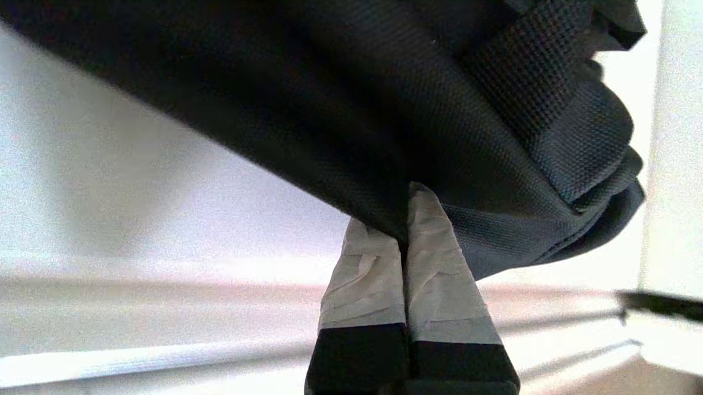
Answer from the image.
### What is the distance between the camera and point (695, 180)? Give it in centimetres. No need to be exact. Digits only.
49

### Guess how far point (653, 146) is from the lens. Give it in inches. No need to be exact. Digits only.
21

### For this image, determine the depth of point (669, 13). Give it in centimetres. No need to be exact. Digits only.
53

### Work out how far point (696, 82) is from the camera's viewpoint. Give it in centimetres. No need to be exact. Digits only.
51

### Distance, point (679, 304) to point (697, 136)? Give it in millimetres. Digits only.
213

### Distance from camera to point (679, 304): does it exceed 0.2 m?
Yes.

